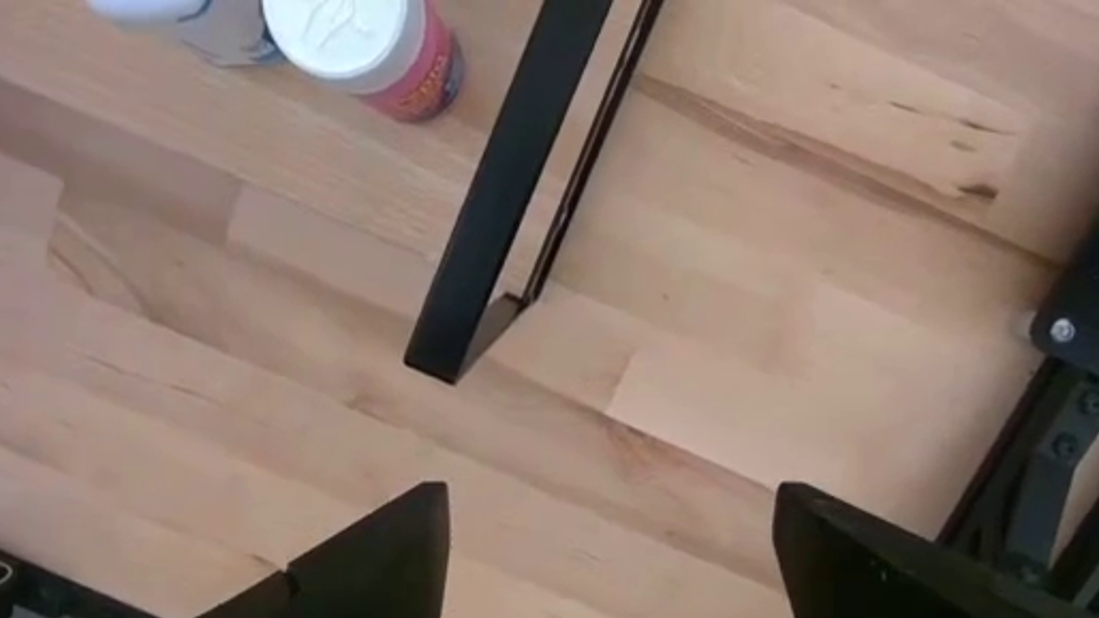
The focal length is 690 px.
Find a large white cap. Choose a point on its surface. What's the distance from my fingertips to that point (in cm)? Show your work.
Where the fingertips would meet: pixel (624, 509), depth ≈ 10.9 cm
Large white cap: pixel (349, 41), depth ≈ 17.8 cm
Forward = object depth - fingertip depth = 17.8 - 10.9 = 6.9 cm
Right of the fingertips ≈ -6.4 cm
Down from the fingertips ≈ -10.9 cm
Total distance = √(forward² + right² + down²) = √(6.9² + (-6.4)² + (-10.9)²) = 14.4 cm
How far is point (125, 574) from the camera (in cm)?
35.8
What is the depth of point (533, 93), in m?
0.12
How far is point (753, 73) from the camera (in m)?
0.28
